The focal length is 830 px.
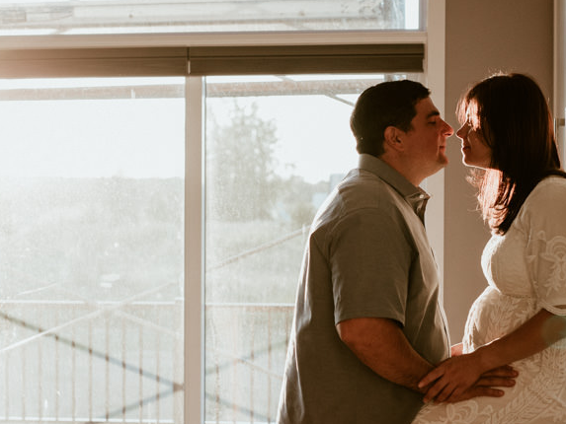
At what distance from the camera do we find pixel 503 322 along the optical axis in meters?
1.76

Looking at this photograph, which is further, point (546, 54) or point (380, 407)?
point (546, 54)

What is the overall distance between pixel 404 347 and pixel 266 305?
1.43m

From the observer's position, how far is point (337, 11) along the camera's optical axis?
10.1 feet

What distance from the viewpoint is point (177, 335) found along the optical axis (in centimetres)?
316

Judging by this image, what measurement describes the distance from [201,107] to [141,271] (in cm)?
66

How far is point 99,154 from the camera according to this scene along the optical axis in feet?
10.6

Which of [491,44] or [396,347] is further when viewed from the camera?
[491,44]

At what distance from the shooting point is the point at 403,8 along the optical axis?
305cm

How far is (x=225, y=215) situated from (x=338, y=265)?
4.60 ft

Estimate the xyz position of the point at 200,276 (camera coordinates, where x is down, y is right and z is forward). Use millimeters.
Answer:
(242, -309, 3115)

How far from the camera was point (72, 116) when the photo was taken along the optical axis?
3.22 meters

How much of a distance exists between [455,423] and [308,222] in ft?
4.88

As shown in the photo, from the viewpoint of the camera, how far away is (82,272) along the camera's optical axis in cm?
322

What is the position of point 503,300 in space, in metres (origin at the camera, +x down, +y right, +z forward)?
(0.19, 0.47, 1.77)

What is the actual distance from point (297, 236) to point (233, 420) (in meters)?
0.74

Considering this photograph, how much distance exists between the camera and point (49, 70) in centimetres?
312

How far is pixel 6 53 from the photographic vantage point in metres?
3.14

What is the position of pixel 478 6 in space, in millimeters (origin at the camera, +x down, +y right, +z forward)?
(-721, 685, 2936)

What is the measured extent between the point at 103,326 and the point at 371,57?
1435 millimetres

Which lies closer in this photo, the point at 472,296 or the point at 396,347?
the point at 396,347
